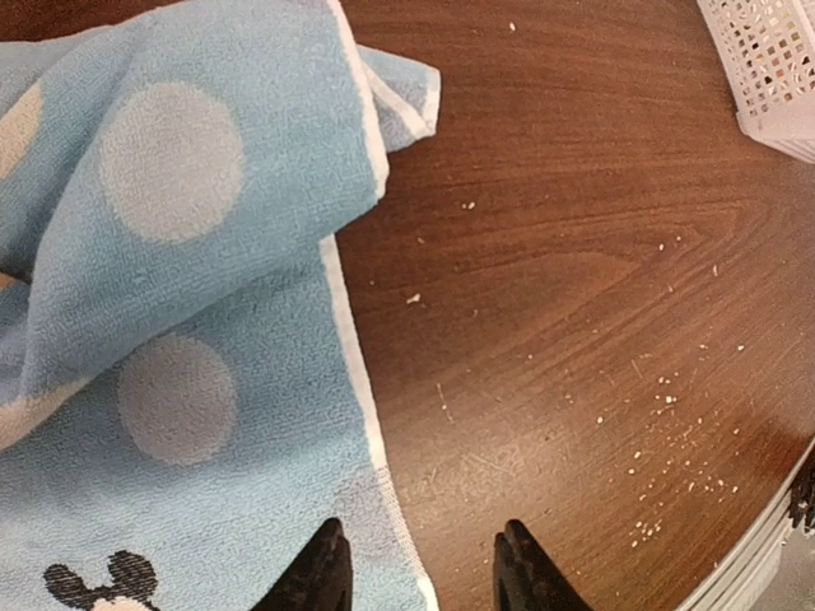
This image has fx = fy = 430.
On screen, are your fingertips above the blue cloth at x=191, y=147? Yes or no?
no
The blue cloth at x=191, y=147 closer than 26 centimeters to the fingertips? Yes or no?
yes
